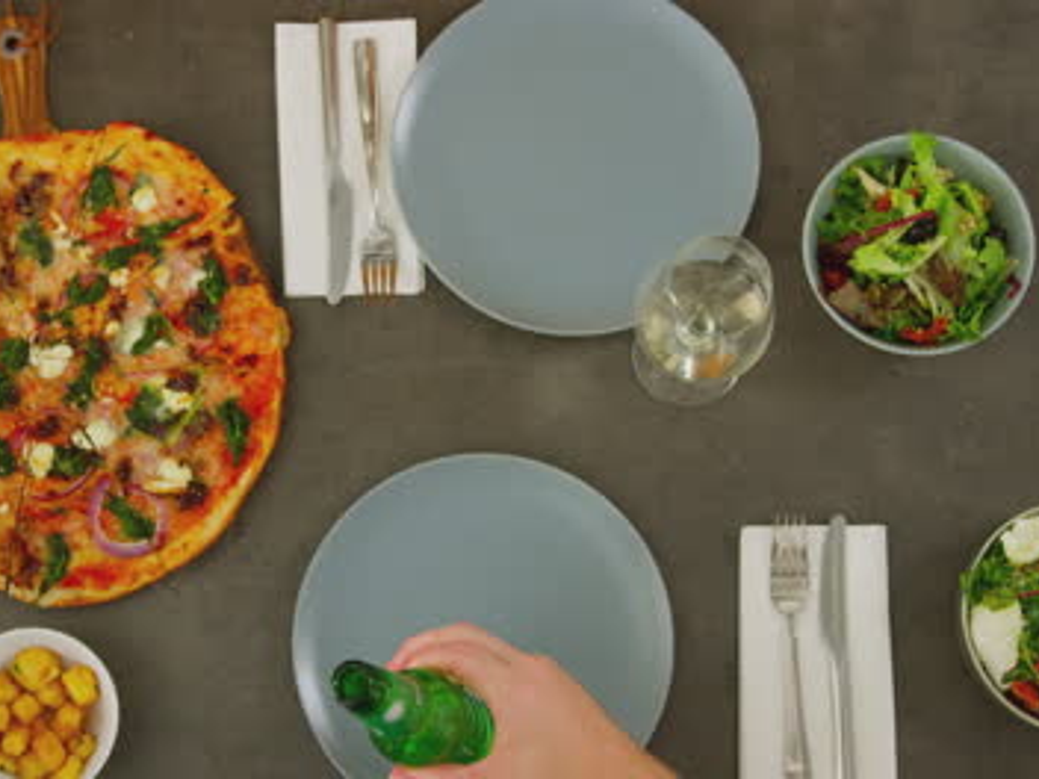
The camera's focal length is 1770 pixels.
(1) How wide must the gripper open to fit around the white ceramic bowl seen at [963, 169]?
a: 16 centimetres
b: 33 centimetres
Solution: a
(2) what length is the white napkin seen at [311, 151]
a: 10 centimetres
b: 20 centimetres
c: 42 centimetres
Solution: b
(3) The length of the fork seen at [373, 134] is what?
a: 19 centimetres
b: 12 centimetres
c: 48 centimetres
d: 30 centimetres
Solution: a
(4) If you measured the silver cutlery seen at [335, 169] with a tape, what would you get along its longest side?
a: 10 centimetres
b: 21 centimetres
Solution: b
